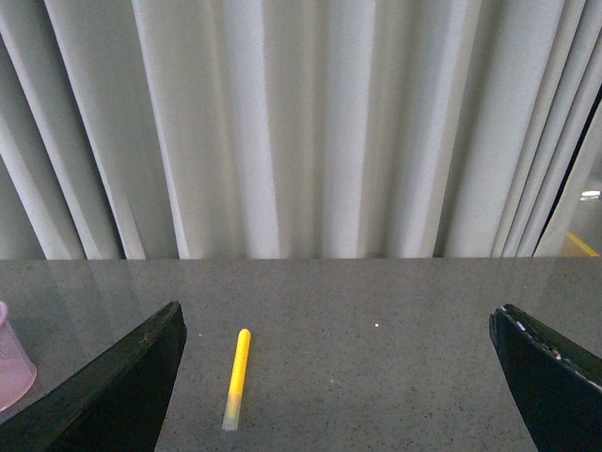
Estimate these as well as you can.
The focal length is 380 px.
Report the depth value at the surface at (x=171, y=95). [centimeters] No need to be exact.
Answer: 54cm
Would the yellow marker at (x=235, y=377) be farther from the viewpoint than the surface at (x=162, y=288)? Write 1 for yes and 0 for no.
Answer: 0
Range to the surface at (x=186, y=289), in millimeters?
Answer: 603mm
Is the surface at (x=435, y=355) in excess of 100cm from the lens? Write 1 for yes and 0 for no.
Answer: 0
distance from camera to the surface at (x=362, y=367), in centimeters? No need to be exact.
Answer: 46cm
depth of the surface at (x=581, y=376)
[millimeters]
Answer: 70mm
